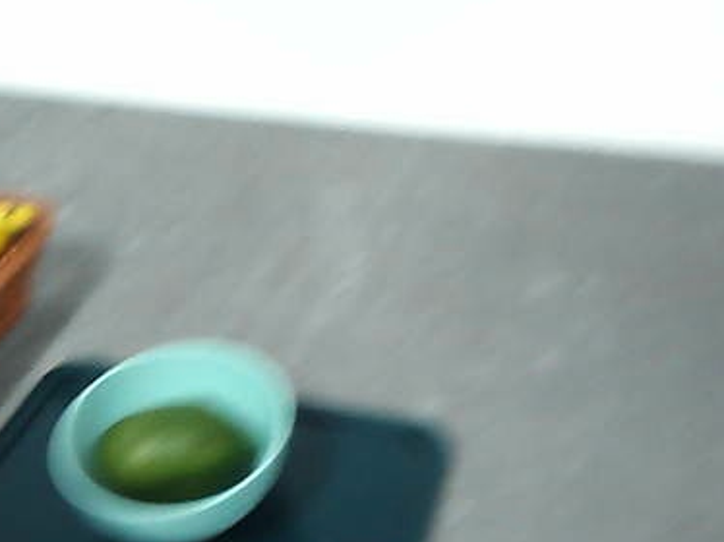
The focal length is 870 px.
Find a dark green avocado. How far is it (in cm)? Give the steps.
Position in the image: (167, 451)
Opposite edges: (90, 470), (253, 437)
Size in pixels = sqrt((253 - 90)^2 + (470 - 437)^2) = 166 px
Physical size ≈ 9.0 cm
Distance from the camera = focal length * physical size / size in pixels = 870 * 9.0 / 166 = 47.2 cm
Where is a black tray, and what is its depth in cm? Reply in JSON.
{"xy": [357, 492], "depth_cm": 48.6}
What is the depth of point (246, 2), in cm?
77.7
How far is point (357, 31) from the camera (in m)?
0.760
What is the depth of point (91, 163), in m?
0.787
